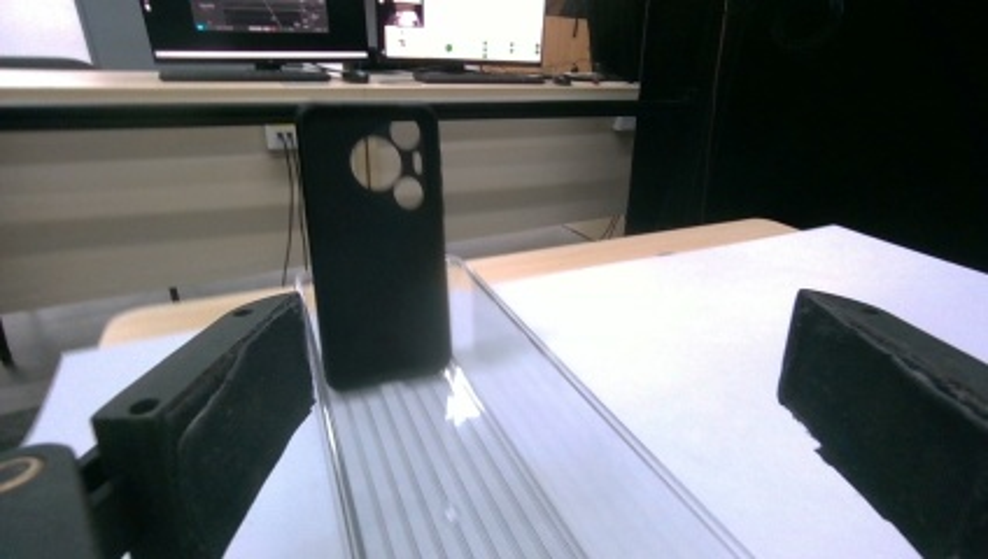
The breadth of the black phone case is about eight centimetres.
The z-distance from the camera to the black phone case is twenty-nine centimetres.
